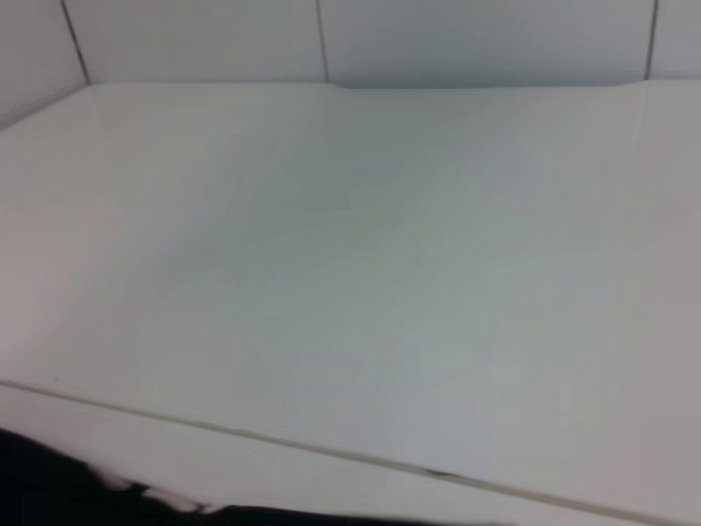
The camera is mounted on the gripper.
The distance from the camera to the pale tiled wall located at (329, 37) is 87.5 cm.
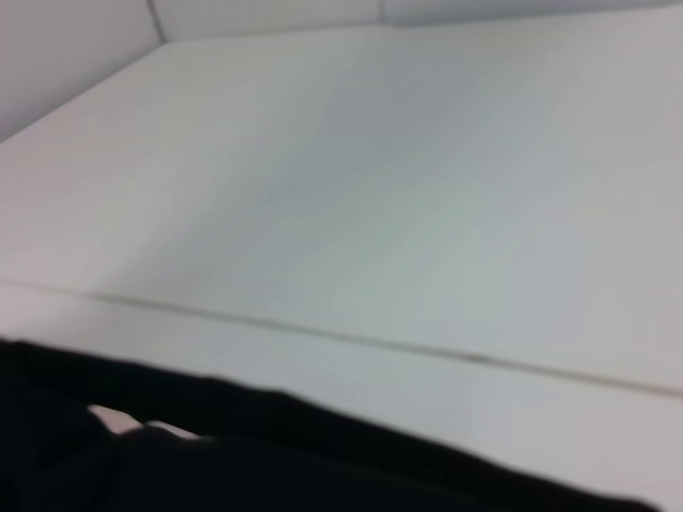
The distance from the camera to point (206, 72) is 96.5 cm.
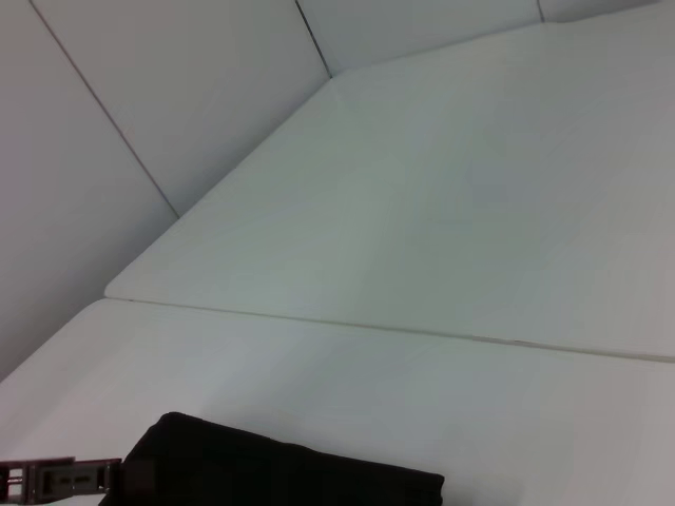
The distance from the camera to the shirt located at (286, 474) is 40.7 cm.
